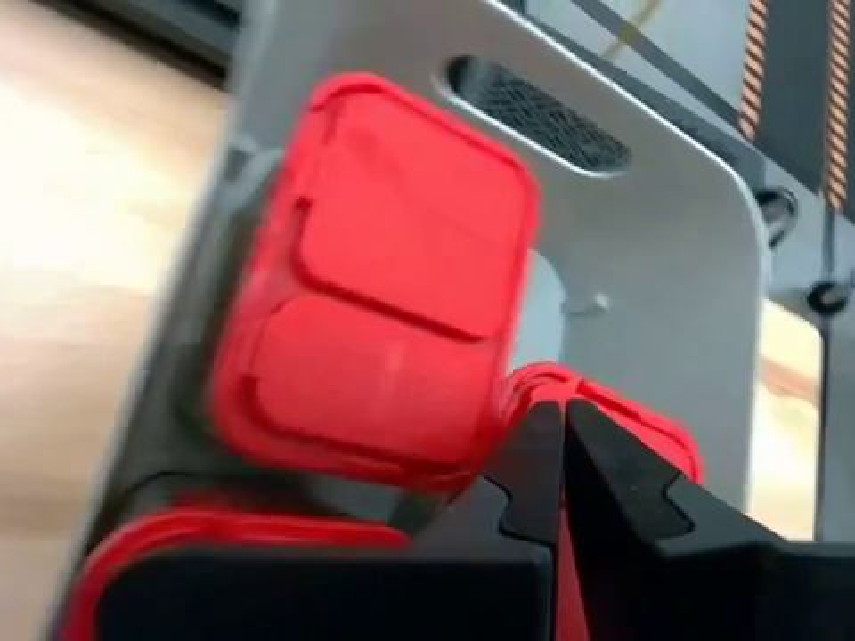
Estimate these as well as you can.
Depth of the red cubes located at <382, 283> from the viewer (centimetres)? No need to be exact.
9 centimetres.
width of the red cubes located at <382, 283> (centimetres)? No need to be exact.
4 centimetres.
